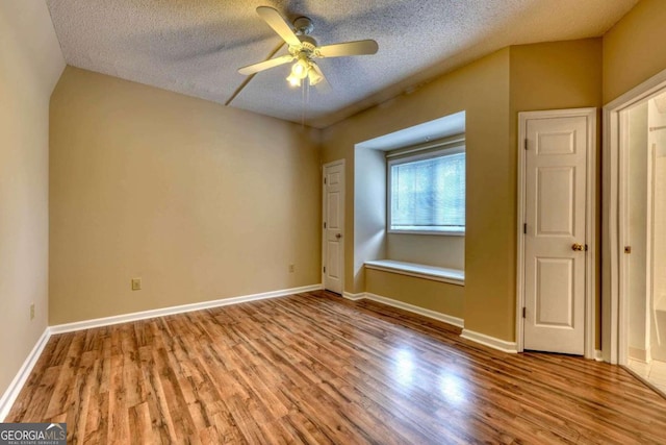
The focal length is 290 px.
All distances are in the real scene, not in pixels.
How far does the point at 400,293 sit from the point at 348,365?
5.60ft

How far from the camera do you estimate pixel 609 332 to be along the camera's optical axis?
2.33 meters

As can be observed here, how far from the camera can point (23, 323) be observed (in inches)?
85.1

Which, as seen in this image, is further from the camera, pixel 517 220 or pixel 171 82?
pixel 171 82

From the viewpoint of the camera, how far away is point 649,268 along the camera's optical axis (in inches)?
93.7

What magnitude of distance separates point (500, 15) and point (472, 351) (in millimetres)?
2684

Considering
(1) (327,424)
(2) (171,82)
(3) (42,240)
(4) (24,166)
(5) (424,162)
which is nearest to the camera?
(1) (327,424)

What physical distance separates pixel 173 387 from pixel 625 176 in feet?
12.1

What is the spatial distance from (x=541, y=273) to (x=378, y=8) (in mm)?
2503

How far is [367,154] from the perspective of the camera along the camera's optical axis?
4.41 meters

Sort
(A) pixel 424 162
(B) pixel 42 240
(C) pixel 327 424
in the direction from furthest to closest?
(A) pixel 424 162, (B) pixel 42 240, (C) pixel 327 424

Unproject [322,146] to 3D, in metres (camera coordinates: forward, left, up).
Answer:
(4.90, 0.18, 1.27)

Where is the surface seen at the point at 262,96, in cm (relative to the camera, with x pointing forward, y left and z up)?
(362, 87, 156)

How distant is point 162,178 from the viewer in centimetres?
348

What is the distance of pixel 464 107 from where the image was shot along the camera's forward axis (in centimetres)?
287

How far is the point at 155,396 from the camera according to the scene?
75.0 inches

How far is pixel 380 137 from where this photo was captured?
3832mm

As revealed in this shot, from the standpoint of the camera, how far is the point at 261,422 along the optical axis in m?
1.67

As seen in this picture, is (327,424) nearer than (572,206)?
Yes

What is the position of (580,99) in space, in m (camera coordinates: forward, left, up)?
(2.43, -2.05, 1.02)

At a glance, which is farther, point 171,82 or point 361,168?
point 361,168

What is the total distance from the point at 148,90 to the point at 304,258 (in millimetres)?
3001

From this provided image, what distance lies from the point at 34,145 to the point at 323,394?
3030 millimetres
